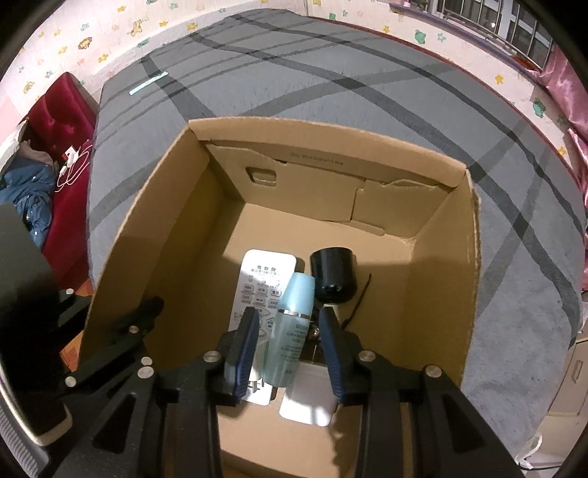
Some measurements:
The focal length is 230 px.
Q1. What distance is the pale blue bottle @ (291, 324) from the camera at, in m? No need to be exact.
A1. 0.15 meters

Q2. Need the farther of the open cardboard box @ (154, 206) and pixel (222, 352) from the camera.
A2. the open cardboard box @ (154, 206)

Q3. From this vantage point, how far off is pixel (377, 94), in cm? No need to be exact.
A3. 34 centimeters

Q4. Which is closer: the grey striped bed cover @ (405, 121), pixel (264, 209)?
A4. pixel (264, 209)

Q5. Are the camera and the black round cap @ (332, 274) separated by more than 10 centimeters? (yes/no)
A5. yes

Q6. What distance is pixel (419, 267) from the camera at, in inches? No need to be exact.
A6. 7 inches

